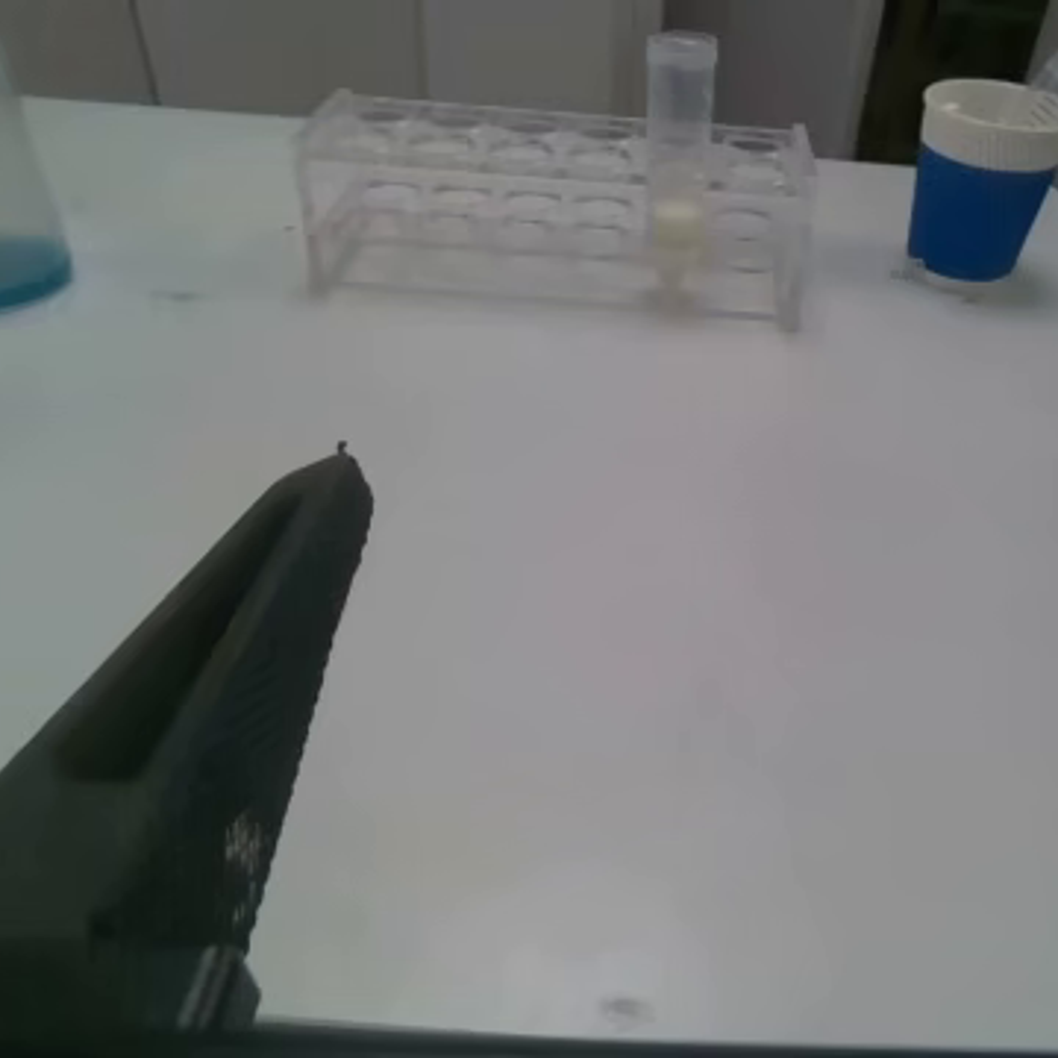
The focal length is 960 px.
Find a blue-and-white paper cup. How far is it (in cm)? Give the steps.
Position in the image: (1000, 127)
Edges: (982, 283), (1005, 84)
Span in the image = √((1005 - 982)² + (283 - 84)²) = 200 px
True span ≈ 10.2 cm
Distance = focal length · true span / span in the image = 960 · 10.2 / 200 = 49.0 cm
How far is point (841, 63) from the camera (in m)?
1.143
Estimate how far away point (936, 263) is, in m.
0.506
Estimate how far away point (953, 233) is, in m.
0.492
